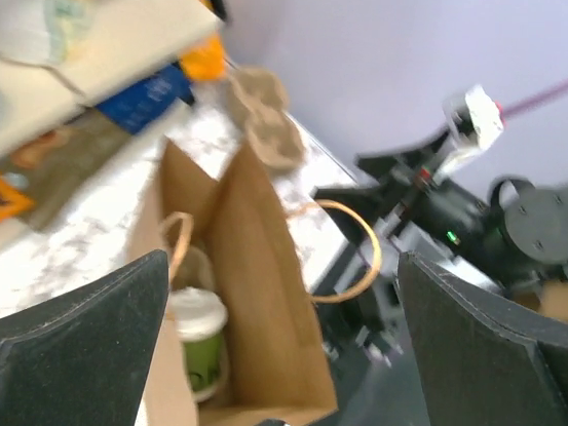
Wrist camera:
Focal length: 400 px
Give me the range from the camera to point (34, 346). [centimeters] It's 7.5 centimeters away.
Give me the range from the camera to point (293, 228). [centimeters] It's 75.3 centimeters away.
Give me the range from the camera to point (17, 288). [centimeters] It's 54.0 centimeters away.
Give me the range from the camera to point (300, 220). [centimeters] It's 76.8 centimeters away.
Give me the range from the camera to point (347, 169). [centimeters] It's 88.7 centimeters away.
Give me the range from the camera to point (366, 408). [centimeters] It's 66.6 centimeters away.
